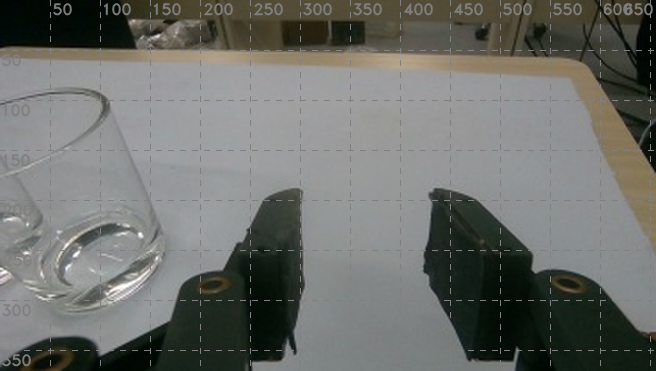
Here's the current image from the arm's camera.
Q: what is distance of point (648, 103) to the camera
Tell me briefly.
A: The z-distance from the camera to point (648, 103) is 154.1 cm.
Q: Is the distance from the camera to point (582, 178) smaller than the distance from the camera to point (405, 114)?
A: Yes.
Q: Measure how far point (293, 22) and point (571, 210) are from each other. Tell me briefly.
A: The distance separating point (293, 22) and point (571, 210) is roughly 226.4 cm.
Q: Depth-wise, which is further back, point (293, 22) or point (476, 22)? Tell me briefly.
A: Of point (293, 22) and point (476, 22), the more remote from the camera is point (293, 22).
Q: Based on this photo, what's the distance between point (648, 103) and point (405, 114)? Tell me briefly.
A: Point (648, 103) and point (405, 114) are 176.8 cm apart.
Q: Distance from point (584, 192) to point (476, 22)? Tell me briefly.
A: Between point (476, 22) and point (584, 192), the distance is 145.3 cm.
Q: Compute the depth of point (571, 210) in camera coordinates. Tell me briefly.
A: Point (571, 210) lies at roughly 21.5 cm from the camera.
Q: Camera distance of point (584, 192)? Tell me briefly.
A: Along the camera's viewing axis, point (584, 192) is 22.5 cm out.
